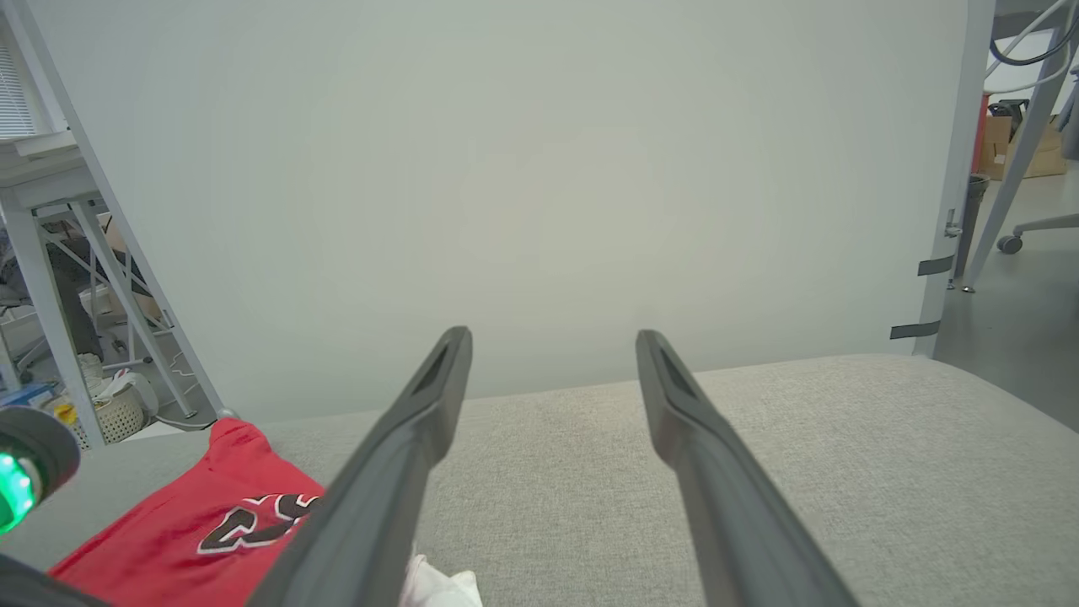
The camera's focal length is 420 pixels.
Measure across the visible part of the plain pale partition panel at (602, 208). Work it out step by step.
True span ≈ 111.3 cm
Opposite edges: (123, 208), (938, 208)
Span in the image = 938 - 123 = 815 px
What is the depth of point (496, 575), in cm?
23.1
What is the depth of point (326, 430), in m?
0.41
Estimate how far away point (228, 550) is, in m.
0.26
